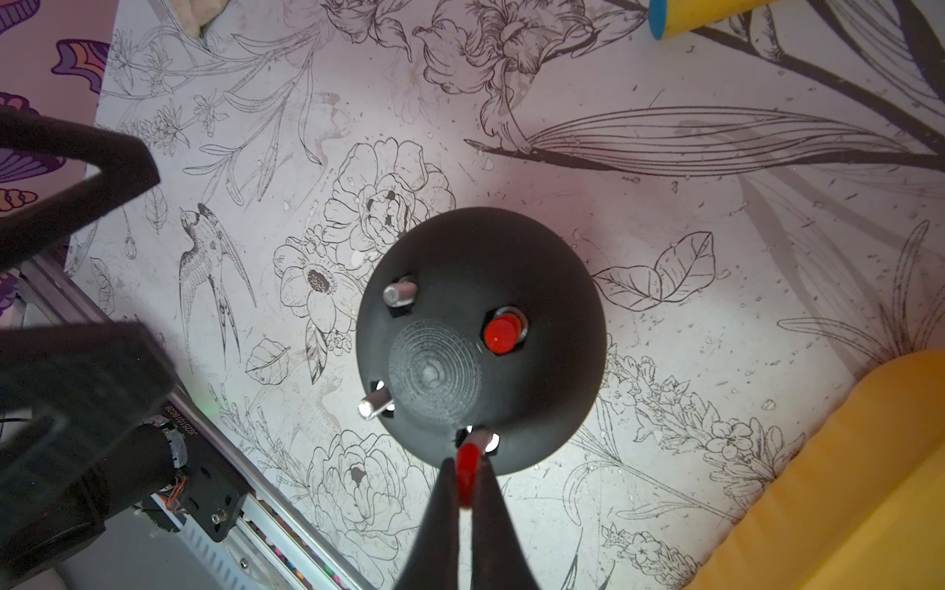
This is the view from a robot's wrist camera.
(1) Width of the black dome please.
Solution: 10.1 centimeters
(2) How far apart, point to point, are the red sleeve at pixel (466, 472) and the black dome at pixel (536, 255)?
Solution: 7.3 centimeters
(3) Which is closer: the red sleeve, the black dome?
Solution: the red sleeve
